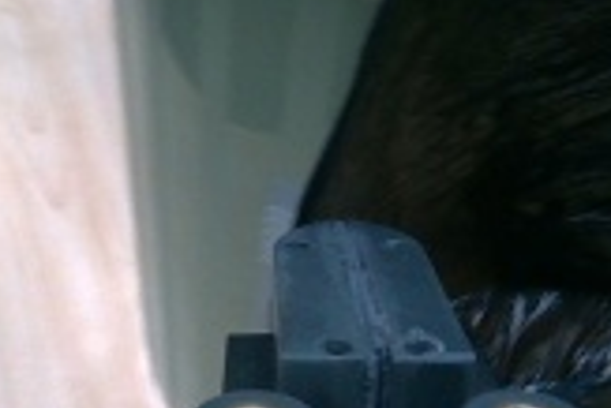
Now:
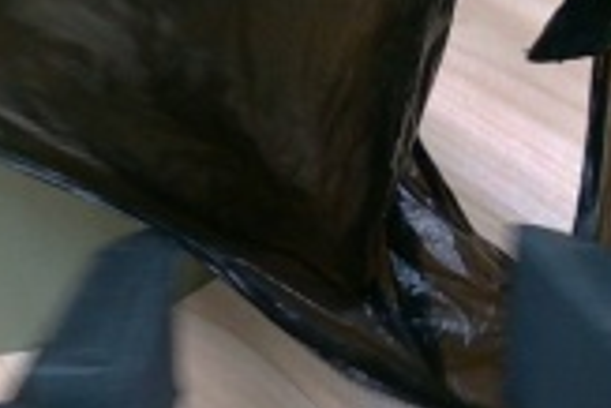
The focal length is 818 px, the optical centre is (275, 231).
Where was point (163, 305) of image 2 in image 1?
on the gripper
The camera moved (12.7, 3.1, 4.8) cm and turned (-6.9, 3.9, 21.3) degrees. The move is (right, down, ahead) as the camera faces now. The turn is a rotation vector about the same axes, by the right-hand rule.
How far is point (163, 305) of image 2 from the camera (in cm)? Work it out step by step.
Same point in image 1: it moves with the camera, so can't triangulate
Depth ≈ 8.3 cm
